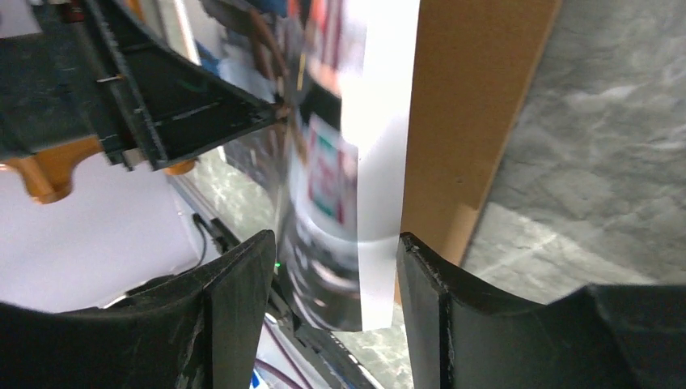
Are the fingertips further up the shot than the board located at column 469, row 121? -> No.
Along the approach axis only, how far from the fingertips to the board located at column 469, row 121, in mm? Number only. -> 32
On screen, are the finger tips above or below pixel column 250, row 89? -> Below.
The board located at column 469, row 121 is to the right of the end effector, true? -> Yes.
